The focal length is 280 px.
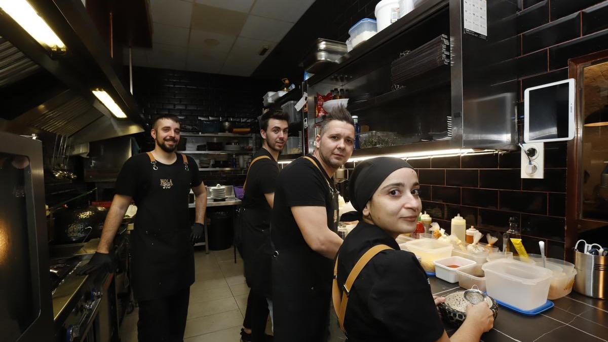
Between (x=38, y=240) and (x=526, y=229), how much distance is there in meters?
2.20

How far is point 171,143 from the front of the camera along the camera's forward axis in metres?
2.26

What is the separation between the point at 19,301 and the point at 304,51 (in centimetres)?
460

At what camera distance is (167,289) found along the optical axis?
2.08m

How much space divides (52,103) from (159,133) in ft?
2.34

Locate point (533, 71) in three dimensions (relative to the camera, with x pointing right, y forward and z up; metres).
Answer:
(1.32, 1.63, 0.57)

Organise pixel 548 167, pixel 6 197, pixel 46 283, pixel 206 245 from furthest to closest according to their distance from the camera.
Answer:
1. pixel 206 245
2. pixel 548 167
3. pixel 46 283
4. pixel 6 197

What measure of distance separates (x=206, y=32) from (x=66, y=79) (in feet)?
9.40

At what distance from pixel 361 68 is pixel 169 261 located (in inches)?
87.5

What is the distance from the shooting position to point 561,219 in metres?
1.52

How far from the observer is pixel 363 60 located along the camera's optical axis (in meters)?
2.33

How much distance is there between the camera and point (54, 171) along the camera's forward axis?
2535 millimetres

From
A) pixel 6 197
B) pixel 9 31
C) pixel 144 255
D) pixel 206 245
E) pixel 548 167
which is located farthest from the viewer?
pixel 206 245

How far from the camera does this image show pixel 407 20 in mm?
1762

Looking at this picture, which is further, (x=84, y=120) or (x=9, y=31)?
(x=84, y=120)

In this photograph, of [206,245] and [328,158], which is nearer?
[328,158]

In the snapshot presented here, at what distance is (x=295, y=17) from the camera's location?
3832 mm

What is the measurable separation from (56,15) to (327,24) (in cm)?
323

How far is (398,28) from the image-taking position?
1842 millimetres

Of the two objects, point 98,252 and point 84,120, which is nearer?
point 98,252

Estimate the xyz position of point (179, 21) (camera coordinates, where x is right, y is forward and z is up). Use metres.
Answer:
(-1.69, 3.85, 2.03)

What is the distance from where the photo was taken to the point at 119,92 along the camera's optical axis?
2.15 meters

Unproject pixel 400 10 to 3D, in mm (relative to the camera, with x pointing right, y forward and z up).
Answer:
(654, 1936, 1095)
